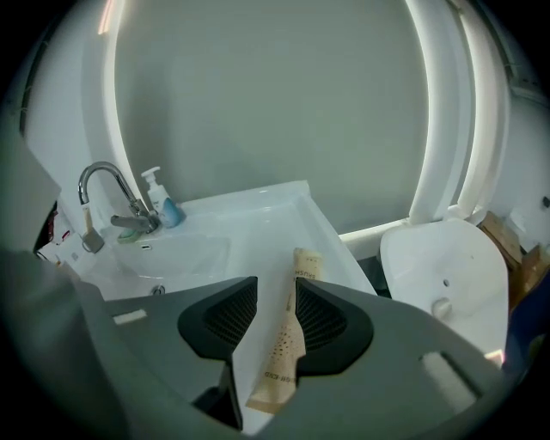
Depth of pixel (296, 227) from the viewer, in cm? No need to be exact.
29 centimetres
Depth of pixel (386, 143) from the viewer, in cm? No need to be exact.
43 centimetres
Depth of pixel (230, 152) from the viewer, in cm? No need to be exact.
42 centimetres
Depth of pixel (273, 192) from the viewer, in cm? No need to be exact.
36 centimetres
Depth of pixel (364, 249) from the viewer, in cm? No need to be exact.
56 centimetres
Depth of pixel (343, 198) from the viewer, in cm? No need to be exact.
56 centimetres
